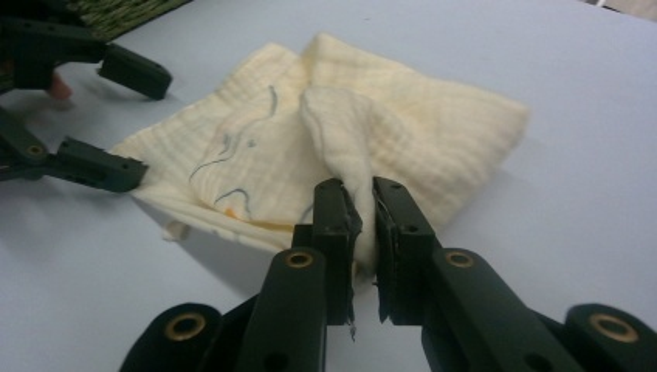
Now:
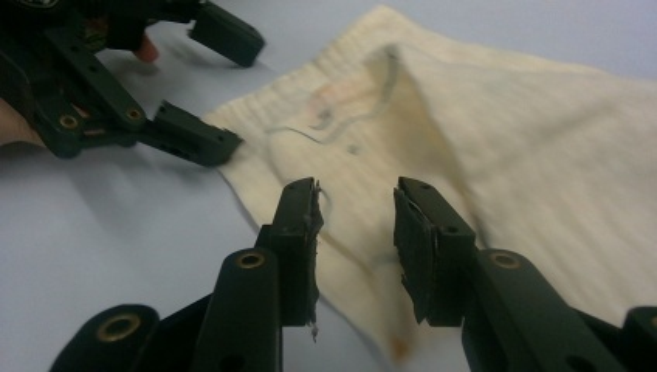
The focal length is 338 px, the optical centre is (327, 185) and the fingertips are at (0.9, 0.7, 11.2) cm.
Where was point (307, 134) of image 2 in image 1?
[210, 157]
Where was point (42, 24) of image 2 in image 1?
out of view
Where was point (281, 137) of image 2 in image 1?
[186, 161]
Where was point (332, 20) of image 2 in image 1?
[231, 56]
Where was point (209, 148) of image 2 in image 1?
[116, 175]
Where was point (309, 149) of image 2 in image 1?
[213, 171]
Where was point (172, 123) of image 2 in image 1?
[75, 155]
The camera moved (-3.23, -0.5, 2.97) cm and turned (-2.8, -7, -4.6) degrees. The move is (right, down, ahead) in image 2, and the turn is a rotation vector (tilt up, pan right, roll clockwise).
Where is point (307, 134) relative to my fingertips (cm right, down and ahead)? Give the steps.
Match in image 1: (210, 157)
Lens distortion: small
Corrected for the turn = (210, 157) rotated by (2.8, 7, 4.6) degrees = (257, 134)
Disparity in x = 257 - 307 = -50 px
Pixels from centre = 257 - 327 = -70 px
Depth = (focal length * move right - pixels from centre * move ahead) / disparity = (338 * (-3.23) - (-70) * 2.97) / (-50) = (-1091.74 - (-207.9)) / (-50) = -883.84 / (-50) = 17.7 cm
Right of the camera = (x - centre x) * depth / focal length = (307 - 327) * 17.7 / 338 = -1.0 cm
Down from the camera = (y - centre y) * depth / focal length = (134 - 185) * 17.7 / 338 = -2.7 cm
From the fingertips = (right, down, depth) - fingertips = (-1.0, -2.7, 17.7) - (0.9, 0.7, 11.2) = (-1.9, -3.4, 6.5) cm
Would the fingertips close on that exact spot? no
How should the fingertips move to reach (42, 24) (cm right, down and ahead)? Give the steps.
Match in image 1: out of view, so can't triangulate
Estimated depth ≈ 13.2 cm
Right of the camera = (x - centre x) * depth / focal length = (42 - 327) * 13.2 / 338 = -11.1 cm
Down from the camera = (y - centre y) * depth / focal length = (24 - 185) * 13.2 / 338 = -6.3 cm
From the fingertips = (right, down, depth) - fingertips = (-11.1, -6.3, 13.2) - (0.9, 0.7, 11.2) = (-12.0, -7.0, 2.0) cm
Would the fingertips close on that exact spot? no
